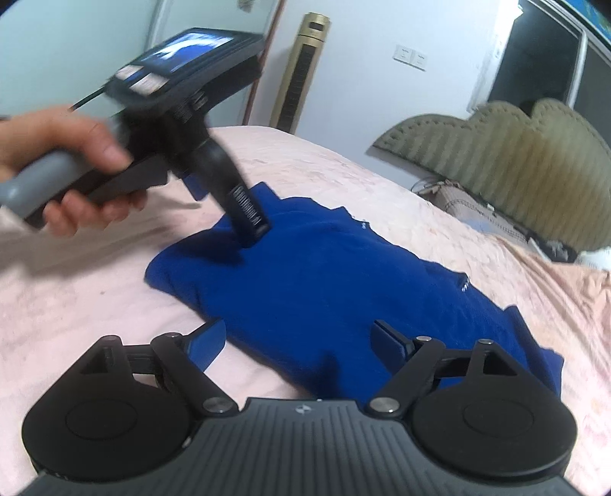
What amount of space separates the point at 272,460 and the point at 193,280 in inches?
7.53

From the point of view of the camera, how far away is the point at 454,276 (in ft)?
1.211

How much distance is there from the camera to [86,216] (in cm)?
13.8

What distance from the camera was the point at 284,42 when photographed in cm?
124.4

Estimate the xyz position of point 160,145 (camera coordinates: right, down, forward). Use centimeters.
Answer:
(-8.7, -6.7, 15.0)

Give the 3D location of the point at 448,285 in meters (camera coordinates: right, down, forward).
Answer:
(0.190, 0.040, 0.337)

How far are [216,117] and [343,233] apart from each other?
122.0 centimetres

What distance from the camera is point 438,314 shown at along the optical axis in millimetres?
266

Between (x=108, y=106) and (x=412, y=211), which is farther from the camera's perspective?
(x=108, y=106)

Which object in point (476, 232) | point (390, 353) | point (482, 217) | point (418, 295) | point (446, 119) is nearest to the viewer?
point (390, 353)

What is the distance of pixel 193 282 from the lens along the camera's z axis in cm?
21.2

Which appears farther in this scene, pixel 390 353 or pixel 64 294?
pixel 64 294

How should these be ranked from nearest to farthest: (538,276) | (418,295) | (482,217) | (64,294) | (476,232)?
(64,294) → (418,295) → (538,276) → (476,232) → (482,217)

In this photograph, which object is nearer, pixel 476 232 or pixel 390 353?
pixel 390 353

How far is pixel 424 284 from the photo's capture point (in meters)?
0.298

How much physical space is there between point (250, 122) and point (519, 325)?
64.01 inches

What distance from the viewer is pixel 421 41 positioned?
1.045m

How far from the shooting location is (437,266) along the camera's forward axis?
1.222ft

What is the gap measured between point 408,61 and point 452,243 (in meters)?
1.173

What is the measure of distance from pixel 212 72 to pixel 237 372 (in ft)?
0.598

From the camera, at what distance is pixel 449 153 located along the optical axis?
123.3 cm

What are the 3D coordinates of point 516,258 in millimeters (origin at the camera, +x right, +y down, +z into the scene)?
(527, 8, 557)

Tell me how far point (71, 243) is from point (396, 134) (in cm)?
141.6
